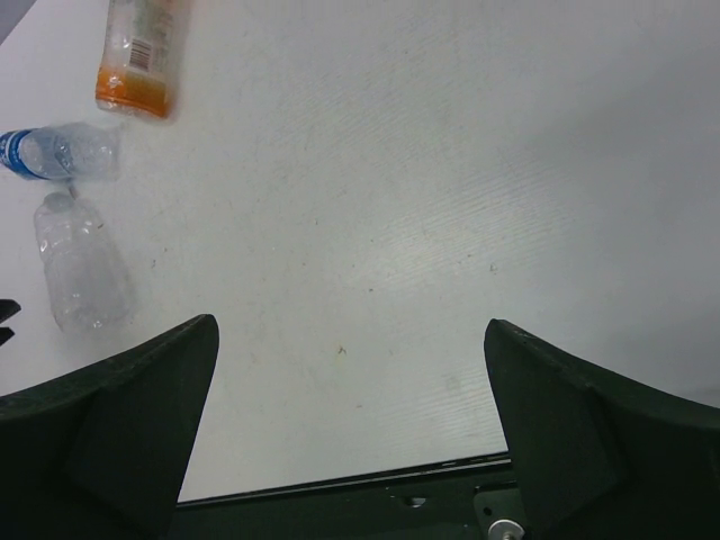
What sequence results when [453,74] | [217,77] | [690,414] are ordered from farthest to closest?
[217,77] → [453,74] → [690,414]

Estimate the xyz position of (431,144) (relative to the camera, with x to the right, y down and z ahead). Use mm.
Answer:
(57, -96, 342)

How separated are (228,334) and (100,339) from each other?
224 millimetres

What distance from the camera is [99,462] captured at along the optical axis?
0.264 feet

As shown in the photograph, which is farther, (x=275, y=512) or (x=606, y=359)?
(x=275, y=512)

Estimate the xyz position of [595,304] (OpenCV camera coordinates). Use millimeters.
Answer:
(157, 24, 291)

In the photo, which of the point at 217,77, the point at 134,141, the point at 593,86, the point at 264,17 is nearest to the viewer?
the point at 593,86

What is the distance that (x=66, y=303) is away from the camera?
1.940 feet

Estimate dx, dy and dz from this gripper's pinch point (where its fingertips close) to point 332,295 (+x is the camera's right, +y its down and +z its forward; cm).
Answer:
(-1.9, 0.5, 24.0)

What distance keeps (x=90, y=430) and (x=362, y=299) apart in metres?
0.30

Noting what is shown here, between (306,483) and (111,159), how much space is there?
0.44 m

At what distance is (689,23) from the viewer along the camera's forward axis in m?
0.26

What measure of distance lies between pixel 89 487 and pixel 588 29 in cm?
34.9

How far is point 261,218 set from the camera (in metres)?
0.42

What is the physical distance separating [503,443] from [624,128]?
0.755ft

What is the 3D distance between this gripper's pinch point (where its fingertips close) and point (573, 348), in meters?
0.21

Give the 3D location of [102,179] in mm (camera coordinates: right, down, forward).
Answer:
(-316, -111, 545)

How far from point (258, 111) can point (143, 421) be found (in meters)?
0.38

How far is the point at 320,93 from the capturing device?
0.39 m

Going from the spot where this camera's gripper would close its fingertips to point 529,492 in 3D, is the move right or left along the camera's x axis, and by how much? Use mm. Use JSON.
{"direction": "right", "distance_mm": 46}

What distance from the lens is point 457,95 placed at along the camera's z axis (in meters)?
0.33

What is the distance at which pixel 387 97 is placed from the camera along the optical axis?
358 millimetres

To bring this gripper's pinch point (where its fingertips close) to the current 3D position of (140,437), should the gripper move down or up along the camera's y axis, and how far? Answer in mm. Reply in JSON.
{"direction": "down", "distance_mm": 18}

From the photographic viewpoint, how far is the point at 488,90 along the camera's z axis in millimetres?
320

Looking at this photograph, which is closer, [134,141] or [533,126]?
[533,126]

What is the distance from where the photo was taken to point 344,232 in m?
0.38
